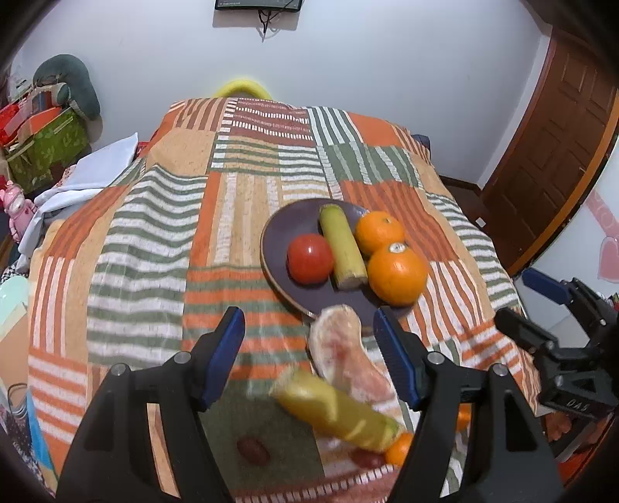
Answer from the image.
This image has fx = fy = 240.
Prompt: What distance is there between the spot at (422,70) and the patchwork striped blanket at (162,240)?
Response: 61.2 inches

Prompt: If you measured from the camera, would the spot at (279,187) or the patchwork striped blanket at (162,240) be closer?
Response: The patchwork striped blanket at (162,240)

Prompt: So how far away from us is the spot at (466,421) in this picture?
Response: 6.0 inches

Prompt: depth of the spot at (121,238)
Response: 8.1 inches

Prompt: Farther one, the spot at (211,137) or the spot at (271,415)?
Response: The spot at (211,137)

Prompt: Can you see whether the spot at (422,70) or the spot at (272,205) is farther from the camera?
Response: The spot at (422,70)

Prompt: How far does the spot at (466,421) sit from the spot at (272,205)?
Response: 14.3 inches

Prompt: How much is the distance from the spot at (121,238) to the spot at (279,187)?
Response: 9.6 inches

